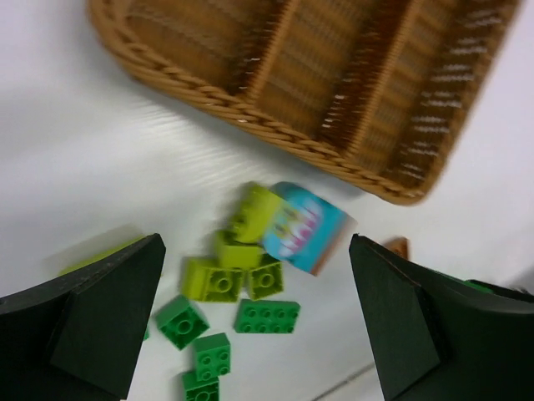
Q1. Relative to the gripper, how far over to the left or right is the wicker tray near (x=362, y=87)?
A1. Right: 8.2 cm

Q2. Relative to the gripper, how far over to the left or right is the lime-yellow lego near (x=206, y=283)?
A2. Left: 4.5 cm

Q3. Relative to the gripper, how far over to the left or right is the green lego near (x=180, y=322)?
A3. Left: 6.7 cm

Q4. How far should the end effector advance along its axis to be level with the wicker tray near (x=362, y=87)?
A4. 15.3 cm

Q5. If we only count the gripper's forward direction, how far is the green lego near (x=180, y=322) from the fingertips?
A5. 1.6 cm

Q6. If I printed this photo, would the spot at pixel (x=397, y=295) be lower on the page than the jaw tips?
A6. Yes

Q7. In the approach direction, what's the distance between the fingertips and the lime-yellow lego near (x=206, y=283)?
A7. 4.0 cm

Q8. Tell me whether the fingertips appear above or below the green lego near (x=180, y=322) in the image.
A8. Above

